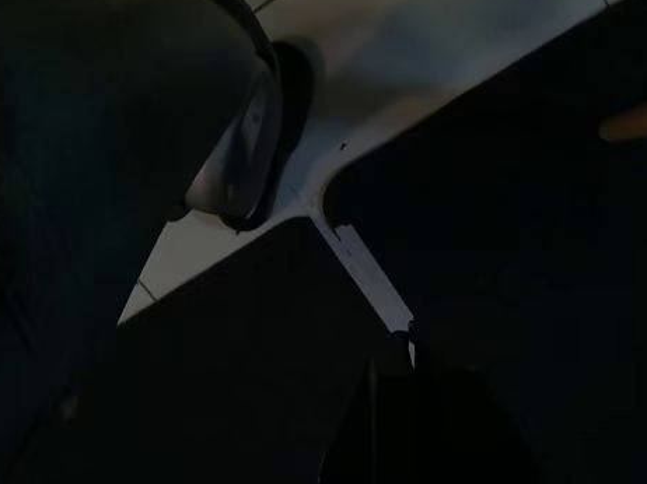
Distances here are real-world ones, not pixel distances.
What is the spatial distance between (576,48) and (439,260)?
26.8 centimetres

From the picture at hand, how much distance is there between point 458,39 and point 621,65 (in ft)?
0.574

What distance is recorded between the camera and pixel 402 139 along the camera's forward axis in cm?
61.0

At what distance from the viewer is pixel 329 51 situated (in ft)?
1.916

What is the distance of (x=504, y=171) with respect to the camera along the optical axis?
0.611 metres

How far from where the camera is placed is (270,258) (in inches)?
26.15

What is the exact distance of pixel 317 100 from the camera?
0.603m

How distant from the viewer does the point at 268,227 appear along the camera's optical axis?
25.32 inches

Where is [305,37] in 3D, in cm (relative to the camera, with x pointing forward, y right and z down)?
(58.0, -1.7, -21.0)

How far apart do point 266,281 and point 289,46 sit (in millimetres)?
264

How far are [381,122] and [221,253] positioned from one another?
23.6 centimetres

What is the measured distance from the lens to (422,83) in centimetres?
58.3

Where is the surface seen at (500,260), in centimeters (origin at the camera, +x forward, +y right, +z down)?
(63.4, 20.2, 2.1)

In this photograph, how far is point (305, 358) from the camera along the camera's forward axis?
2.233 ft

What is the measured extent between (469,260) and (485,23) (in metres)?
0.256

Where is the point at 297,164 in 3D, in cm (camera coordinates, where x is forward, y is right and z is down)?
(62.8, -2.8, -8.6)

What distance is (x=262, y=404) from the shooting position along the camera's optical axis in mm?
682

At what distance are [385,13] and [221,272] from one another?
1.099 ft
